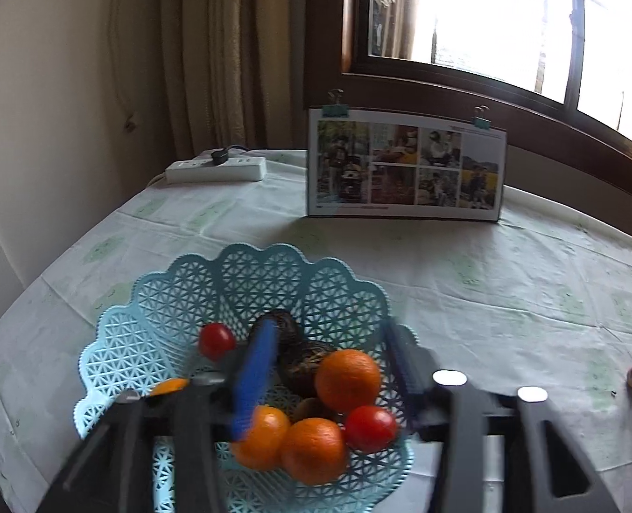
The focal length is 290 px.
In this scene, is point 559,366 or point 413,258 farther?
point 413,258

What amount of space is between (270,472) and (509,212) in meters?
0.486

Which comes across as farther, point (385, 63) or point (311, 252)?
point (385, 63)

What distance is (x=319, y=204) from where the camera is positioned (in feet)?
1.212

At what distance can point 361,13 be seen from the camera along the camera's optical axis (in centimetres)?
62.5

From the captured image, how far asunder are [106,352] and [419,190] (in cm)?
38.8

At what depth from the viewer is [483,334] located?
222 mm

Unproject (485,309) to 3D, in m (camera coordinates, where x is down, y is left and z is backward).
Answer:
(0.053, -0.167, -0.245)

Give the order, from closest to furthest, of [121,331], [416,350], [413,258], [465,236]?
[416,350]
[121,331]
[413,258]
[465,236]

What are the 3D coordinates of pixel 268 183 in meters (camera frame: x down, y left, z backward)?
(-0.122, 0.080, -0.461)

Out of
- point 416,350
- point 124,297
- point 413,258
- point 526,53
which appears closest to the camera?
point 416,350

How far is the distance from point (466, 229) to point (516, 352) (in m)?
0.205

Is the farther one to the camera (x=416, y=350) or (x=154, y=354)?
(x=154, y=354)

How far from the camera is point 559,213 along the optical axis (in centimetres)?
39.1

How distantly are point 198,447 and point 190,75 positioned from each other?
0.856m

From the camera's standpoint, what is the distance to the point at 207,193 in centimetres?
43.3

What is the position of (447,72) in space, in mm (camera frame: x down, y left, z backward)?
(-548, -387, -655)

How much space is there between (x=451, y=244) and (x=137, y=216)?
1.483ft

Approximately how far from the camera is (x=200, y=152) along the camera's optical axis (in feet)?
2.543

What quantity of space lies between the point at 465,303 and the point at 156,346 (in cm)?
27.8

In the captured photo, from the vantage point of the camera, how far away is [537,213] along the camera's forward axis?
40.2 centimetres

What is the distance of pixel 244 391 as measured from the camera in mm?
76

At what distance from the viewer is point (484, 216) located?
0.374 m
